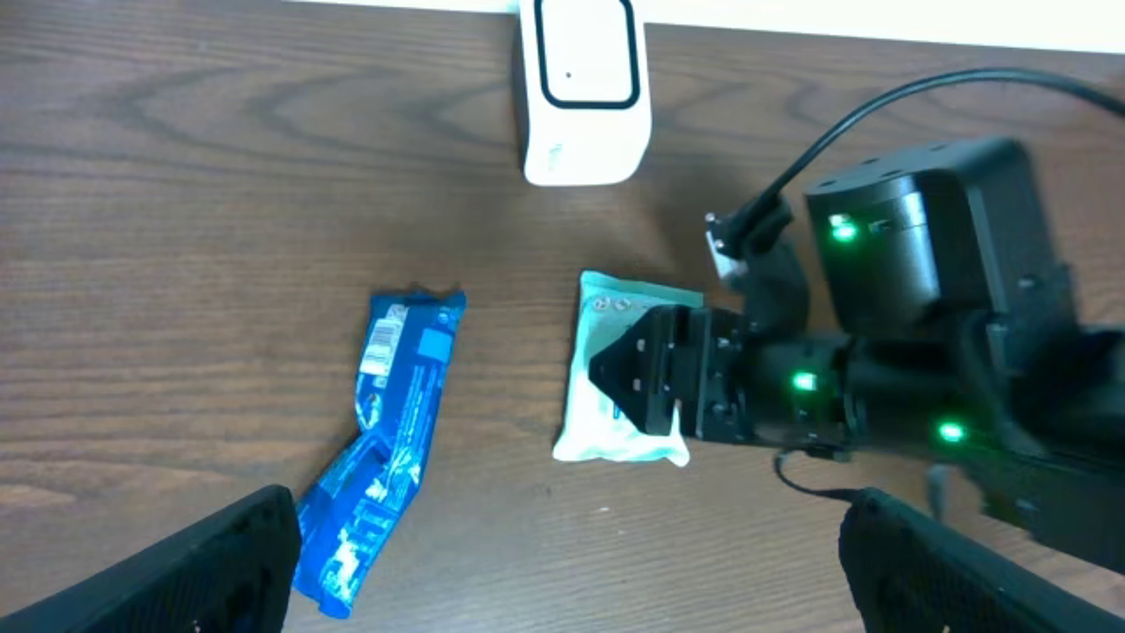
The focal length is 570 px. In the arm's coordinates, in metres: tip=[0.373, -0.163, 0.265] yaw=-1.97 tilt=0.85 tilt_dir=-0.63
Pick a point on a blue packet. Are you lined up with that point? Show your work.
Blue packet: pixel (354, 507)
Going straight down, the gripper lands at: (447, 531)
Offset right in the image ≈ -0.052 m
Offset up in the image ≈ 0.011 m
Image right, in the arm's axes = (cos(yaw), sin(yaw)) = (cos(-1.97), sin(-1.97)) = (-0.389, -0.921)
Image up, in the arm's axes = (-sin(yaw), cos(yaw)) = (0.921, -0.389)
Move = offset right · image right + offset up · image up = -0.052 · (-0.389, -0.921) + 0.011 · (0.921, -0.389) = (0.030, 0.044) m
Goal = tip + move = (0.373, -0.163) + (0.030, 0.044) = (0.403, -0.119) m
Distance to move = √(0.030² + 0.044²) = 0.053 m
Lined up (within 0.02 m)? 0.053 ≥ 0.02, so no
